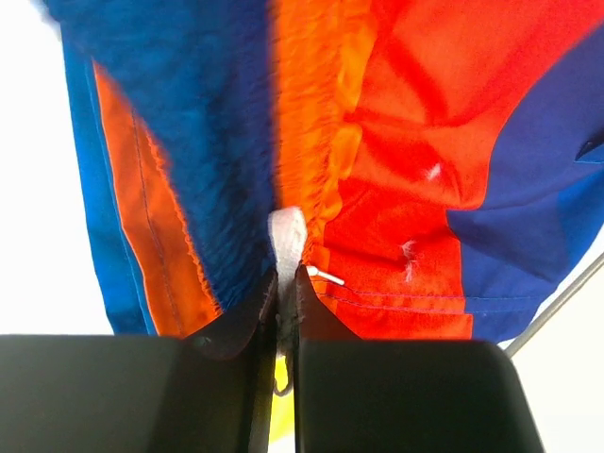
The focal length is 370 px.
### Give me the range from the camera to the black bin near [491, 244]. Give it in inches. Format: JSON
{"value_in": null}

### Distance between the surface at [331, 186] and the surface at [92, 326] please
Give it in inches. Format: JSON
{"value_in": 5.0}

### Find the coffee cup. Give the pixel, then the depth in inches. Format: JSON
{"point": null, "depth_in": null}

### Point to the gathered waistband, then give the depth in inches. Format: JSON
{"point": [302, 142], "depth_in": 6.2}

